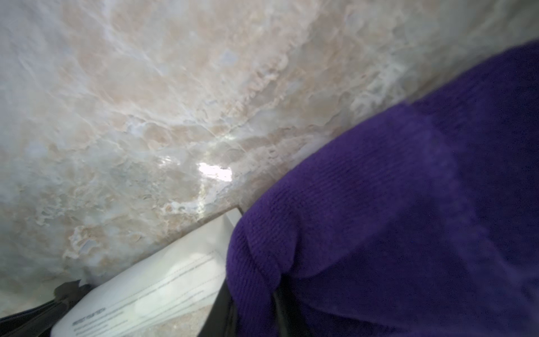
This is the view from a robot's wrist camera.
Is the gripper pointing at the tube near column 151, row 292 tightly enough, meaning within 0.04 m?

no

